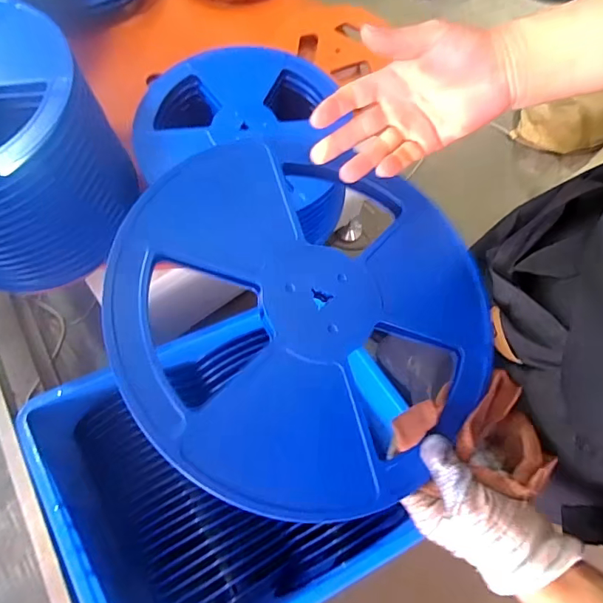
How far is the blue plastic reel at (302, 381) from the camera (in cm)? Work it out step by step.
Opposite edges: (102, 330), (491, 330)
Physical size ~ 31.7 cm
Size in pixels = 491 - 102 = 389 px
Focal length ~ 440 px
Distance = focal length * physical size / size in pixels = 440 * 31.7 / 389 = 35.9 cm
